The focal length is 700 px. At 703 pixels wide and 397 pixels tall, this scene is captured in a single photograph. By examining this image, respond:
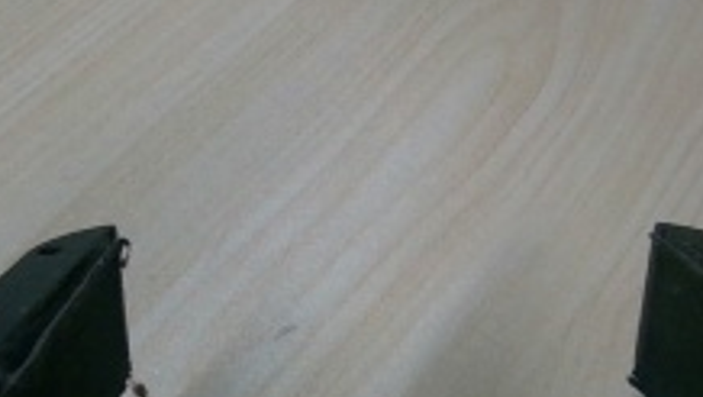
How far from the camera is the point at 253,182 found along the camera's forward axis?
0.467ft

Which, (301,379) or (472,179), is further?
(472,179)

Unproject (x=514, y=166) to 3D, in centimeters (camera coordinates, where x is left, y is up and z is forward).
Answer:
(-3.4, 0.7, 14.9)

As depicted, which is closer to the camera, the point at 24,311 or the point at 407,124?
the point at 24,311

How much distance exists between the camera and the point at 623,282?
13.6 centimetres

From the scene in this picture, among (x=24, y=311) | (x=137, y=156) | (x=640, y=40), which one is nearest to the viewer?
(x=24, y=311)

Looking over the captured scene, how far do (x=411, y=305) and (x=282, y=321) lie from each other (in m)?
0.02

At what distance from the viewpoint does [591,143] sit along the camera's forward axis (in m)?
0.15

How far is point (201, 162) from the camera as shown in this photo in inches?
5.67

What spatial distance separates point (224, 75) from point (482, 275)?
0.07m

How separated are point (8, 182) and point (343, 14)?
0.276ft

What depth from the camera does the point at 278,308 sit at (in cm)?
12.8

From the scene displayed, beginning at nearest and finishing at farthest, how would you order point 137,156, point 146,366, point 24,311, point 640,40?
point 24,311
point 146,366
point 137,156
point 640,40

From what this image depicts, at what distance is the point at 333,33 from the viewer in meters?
0.17

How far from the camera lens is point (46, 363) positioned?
68 mm

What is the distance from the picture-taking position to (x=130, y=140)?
0.479 feet

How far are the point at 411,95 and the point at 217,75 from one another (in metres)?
0.04

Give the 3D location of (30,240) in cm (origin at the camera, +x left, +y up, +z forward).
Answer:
(6.2, -0.8, 13.3)

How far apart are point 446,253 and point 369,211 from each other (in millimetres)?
17

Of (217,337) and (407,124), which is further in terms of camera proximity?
(407,124)

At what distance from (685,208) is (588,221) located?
21mm

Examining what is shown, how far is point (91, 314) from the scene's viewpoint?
8.0 cm

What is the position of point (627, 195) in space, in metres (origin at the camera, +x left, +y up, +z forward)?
(-0.057, 0.001, 0.146)
